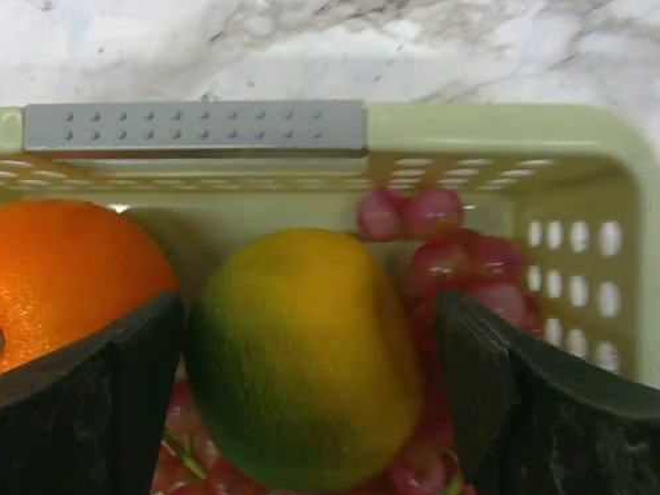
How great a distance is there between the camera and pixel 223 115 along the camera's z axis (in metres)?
0.118

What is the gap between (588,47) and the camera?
0.623ft

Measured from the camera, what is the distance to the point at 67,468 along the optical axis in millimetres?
83

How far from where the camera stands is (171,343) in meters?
0.138

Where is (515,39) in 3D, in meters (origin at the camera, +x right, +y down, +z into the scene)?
(0.068, -0.077, 0.191)

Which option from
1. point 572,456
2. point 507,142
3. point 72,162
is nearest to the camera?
point 572,456

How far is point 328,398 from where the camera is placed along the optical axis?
0.127 m

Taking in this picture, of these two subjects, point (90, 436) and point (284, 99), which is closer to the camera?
point (90, 436)

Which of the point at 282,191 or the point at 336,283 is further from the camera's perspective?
the point at 282,191

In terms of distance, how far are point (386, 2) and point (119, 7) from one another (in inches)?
4.01

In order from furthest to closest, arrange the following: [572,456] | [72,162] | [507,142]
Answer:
[72,162] → [507,142] → [572,456]

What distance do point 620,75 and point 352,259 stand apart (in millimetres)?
131

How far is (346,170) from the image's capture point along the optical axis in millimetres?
146

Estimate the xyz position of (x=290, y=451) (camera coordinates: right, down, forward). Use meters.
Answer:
(-0.010, 0.050, 0.129)

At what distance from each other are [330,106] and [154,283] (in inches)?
3.06

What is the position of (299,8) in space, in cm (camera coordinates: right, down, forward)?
(-1.2, -9.0, 19.5)

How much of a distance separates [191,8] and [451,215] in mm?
125

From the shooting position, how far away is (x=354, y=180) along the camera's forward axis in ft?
0.541

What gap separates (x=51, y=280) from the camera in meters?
0.134

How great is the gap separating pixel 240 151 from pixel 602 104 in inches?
5.61

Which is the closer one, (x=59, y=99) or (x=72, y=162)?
(x=72, y=162)

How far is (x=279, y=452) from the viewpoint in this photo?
0.424 ft

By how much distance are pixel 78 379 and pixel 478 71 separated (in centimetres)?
16.7
